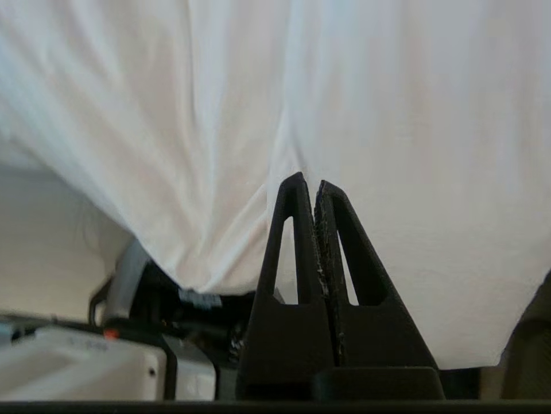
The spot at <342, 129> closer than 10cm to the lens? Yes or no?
No
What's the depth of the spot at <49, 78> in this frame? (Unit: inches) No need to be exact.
Approx. 14in
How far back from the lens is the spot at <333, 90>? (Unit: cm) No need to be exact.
Approx. 27cm
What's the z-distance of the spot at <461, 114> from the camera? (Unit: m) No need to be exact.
Approx. 0.25m
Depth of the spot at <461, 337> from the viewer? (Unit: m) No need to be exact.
Approx. 0.32m
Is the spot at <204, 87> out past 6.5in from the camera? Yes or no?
Yes
